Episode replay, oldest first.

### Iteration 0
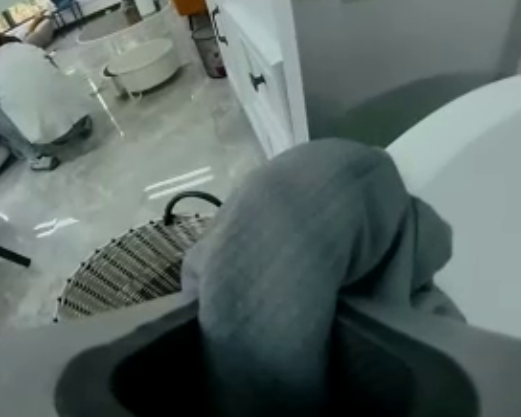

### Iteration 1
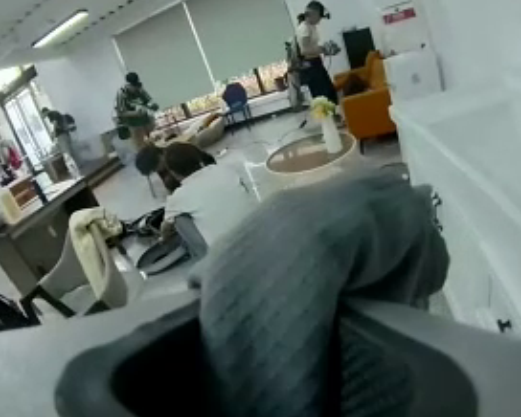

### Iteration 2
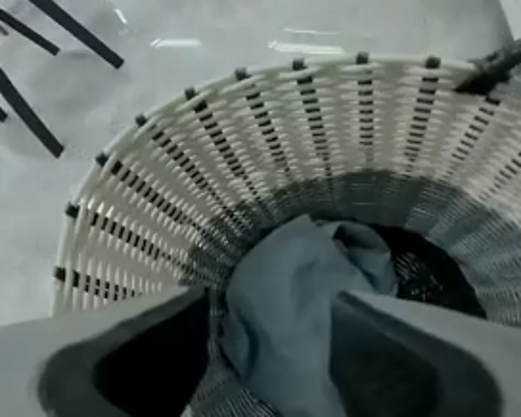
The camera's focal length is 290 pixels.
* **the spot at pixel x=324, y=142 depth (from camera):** 9 inches
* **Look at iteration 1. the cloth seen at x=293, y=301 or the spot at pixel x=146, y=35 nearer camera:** The cloth seen at x=293, y=301
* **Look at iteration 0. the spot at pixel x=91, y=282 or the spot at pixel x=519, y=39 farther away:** The spot at pixel x=91, y=282
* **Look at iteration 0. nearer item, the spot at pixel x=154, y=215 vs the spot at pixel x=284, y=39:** The spot at pixel x=284, y=39
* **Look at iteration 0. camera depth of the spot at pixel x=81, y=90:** 52 inches
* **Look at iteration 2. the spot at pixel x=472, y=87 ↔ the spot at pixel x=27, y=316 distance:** 37 inches
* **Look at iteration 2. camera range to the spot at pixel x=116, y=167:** 7 inches
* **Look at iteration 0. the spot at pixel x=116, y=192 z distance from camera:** 47 inches
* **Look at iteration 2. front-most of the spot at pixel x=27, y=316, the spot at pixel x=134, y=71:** The spot at pixel x=27, y=316
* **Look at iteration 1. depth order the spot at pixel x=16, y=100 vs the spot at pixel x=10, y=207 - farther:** The spot at pixel x=16, y=100
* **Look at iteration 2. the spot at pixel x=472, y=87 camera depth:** 6 inches
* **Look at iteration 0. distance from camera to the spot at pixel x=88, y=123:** 60 inches
